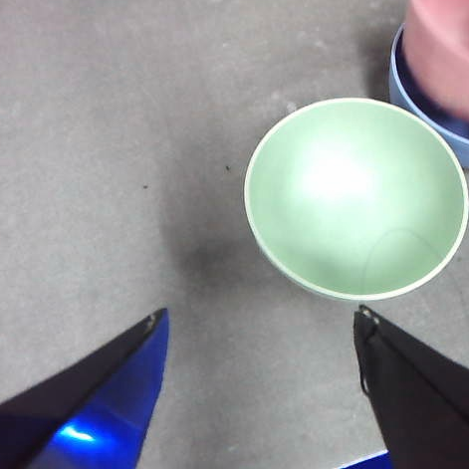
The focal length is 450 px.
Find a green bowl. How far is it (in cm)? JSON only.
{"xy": [355, 189], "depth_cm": 38.0}
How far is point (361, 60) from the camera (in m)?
0.441
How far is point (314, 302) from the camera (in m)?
0.357
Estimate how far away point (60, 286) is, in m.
0.370
